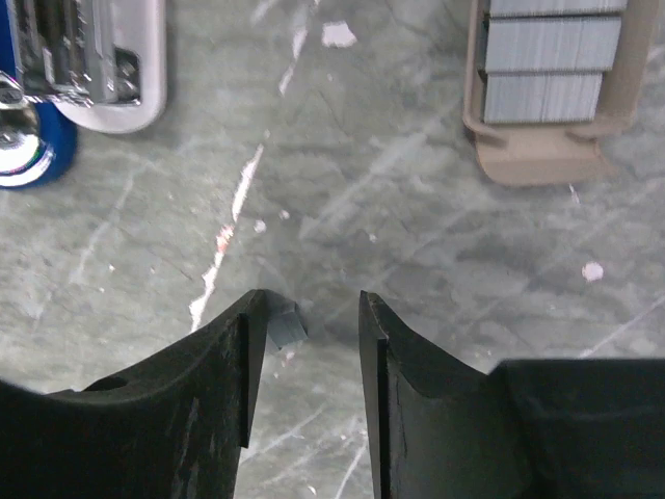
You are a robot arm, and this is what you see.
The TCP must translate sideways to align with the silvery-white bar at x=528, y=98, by 6 centimetres to the right.
